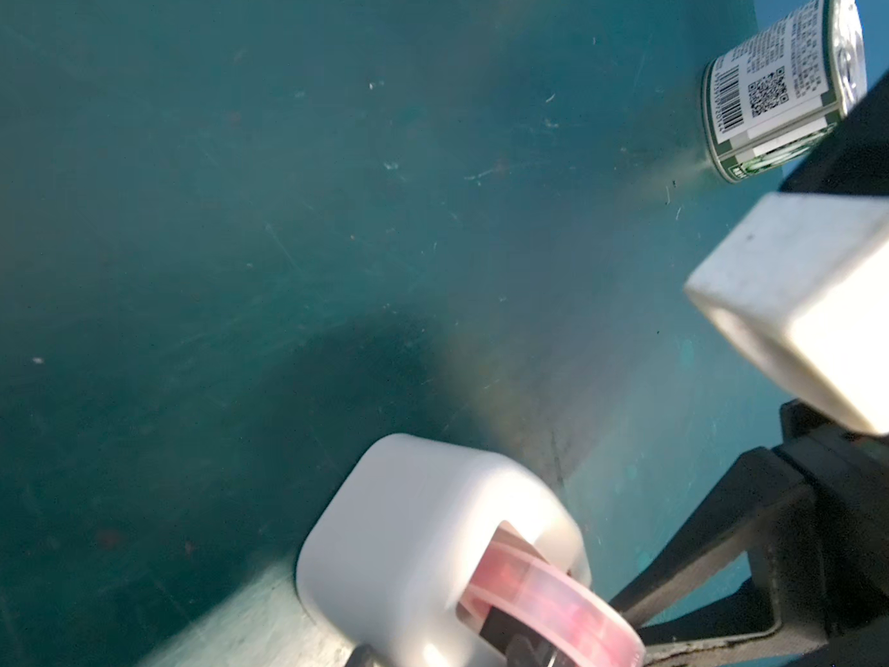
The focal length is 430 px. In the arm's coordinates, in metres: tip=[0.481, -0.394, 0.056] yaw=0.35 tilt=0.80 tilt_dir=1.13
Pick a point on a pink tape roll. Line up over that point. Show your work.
Pink tape roll: at (558, 613)
Where the gripper would land: (444, 624)
Error right in the image ~ 0.021 m
Error up in the image ~ 0.002 m
Image right, in the arm's axes = (cos(yaw), sin(yaw)) = (cos(0.35), sin(0.35)) = (0.939, 0.343)
Image up, in the arm's axes = (-sin(yaw), cos(yaw)) = (-0.343, 0.939)
Move = error right * image right + error up * image up = 0.021 * (0.939, 0.343) + 0.002 * (-0.343, 0.939) = (0.019, 0.009) m
Goal = tip + move = (0.481, -0.394) + (0.019, 0.009) = (0.500, -0.385) m
Length of the move = sqrt(0.019**2 + 0.009**2) = 0.021 m
Lined up before moving (within 0.02 m)? 0.021 >= 0.02, so no
